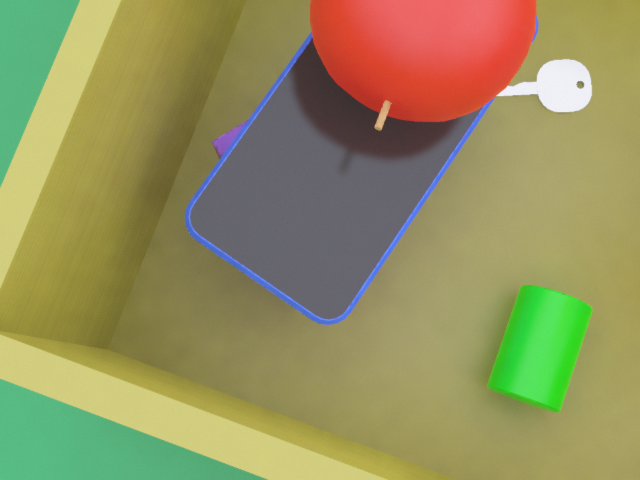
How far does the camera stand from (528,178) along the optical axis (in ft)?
1.48

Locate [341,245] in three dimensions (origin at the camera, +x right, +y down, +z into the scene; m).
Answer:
(0.008, 0.002, 0.367)

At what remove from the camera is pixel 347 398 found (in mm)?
435

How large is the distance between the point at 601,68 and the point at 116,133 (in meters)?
0.24

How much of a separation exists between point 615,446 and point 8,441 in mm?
273

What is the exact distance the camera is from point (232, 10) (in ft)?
1.45

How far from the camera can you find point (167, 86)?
1.232 ft

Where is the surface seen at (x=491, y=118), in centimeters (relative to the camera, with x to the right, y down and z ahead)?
(8.1, -5.7, 45.5)

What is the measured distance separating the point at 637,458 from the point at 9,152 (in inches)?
12.66

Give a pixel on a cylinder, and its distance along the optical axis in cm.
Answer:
[540,347], 40.7 cm

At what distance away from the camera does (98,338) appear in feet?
1.35

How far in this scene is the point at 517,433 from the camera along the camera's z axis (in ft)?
1.42

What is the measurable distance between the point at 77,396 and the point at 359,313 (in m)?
0.19

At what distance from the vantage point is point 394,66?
0.31 metres

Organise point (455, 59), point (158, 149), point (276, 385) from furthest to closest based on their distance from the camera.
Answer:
1. point (276, 385)
2. point (158, 149)
3. point (455, 59)

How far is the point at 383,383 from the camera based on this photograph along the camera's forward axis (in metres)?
0.44

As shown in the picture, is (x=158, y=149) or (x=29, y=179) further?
(x=158, y=149)

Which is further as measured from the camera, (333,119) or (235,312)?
(235,312)
